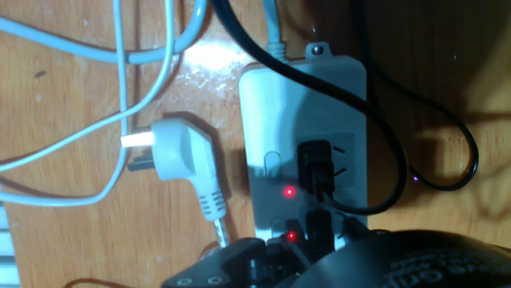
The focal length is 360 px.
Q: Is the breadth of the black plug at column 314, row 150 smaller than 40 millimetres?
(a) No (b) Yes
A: (b) Yes
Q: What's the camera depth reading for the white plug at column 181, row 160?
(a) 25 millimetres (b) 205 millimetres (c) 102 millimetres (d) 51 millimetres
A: (b) 205 millimetres
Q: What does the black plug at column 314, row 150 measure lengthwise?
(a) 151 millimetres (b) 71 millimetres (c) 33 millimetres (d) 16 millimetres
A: (c) 33 millimetres
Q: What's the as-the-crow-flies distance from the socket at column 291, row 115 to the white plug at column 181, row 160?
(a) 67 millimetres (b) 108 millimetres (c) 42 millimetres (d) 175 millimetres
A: (a) 67 millimetres
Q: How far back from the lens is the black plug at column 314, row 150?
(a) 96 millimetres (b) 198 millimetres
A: (b) 198 millimetres
